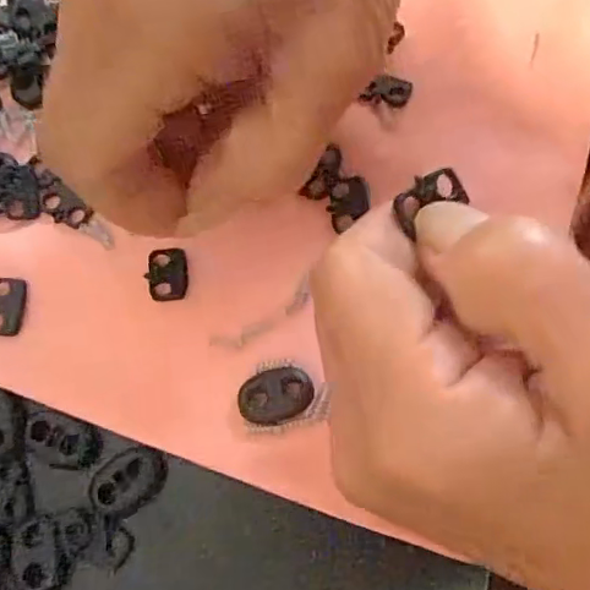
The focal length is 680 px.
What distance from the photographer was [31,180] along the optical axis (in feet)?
0.733

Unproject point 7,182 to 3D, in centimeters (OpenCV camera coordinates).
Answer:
(-9.4, -3.7, 22.3)

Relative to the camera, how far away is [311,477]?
0.624 ft

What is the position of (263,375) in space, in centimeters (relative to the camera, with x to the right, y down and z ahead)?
(-0.9, 2.4, 20.0)

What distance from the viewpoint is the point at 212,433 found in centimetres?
19.5

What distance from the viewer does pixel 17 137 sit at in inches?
9.07

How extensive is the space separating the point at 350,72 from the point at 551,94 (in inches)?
3.94

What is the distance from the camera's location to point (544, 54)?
22.9cm

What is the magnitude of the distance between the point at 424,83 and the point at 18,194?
0.452 ft

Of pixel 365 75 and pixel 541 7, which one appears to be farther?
pixel 541 7

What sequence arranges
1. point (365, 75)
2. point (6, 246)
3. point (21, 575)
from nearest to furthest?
point (365, 75), point (21, 575), point (6, 246)

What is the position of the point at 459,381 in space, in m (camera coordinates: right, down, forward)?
(0.031, 0.016, 0.128)

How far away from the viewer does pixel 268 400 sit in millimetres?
197

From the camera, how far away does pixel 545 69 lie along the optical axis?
22.7 centimetres

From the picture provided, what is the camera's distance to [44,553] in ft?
0.630

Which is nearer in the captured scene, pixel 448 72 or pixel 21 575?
pixel 21 575

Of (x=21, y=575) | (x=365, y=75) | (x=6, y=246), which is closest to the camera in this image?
(x=365, y=75)

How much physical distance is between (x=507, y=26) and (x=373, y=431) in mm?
165

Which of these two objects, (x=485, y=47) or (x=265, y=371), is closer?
(x=265, y=371)

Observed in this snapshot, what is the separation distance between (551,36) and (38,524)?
223 mm

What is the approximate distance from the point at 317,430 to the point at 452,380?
0.076 meters

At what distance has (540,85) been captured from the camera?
225 millimetres

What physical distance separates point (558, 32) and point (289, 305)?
0.129 meters
